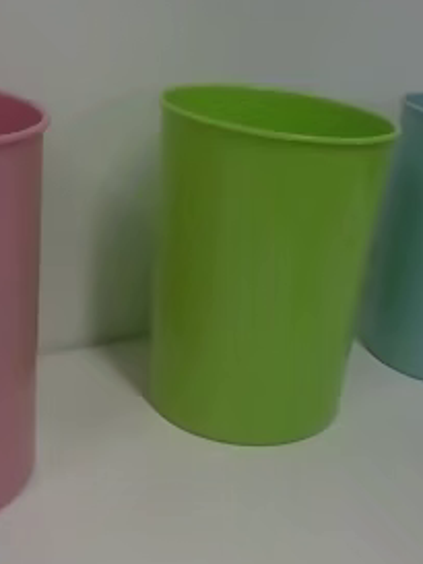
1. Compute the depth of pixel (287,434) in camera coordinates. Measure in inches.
21.2
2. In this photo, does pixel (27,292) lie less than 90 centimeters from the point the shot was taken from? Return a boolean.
True
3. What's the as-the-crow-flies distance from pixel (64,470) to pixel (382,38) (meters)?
0.432
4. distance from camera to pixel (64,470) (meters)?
0.500
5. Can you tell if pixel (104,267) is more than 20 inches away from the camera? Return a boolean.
True
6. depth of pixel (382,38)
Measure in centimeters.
67.9
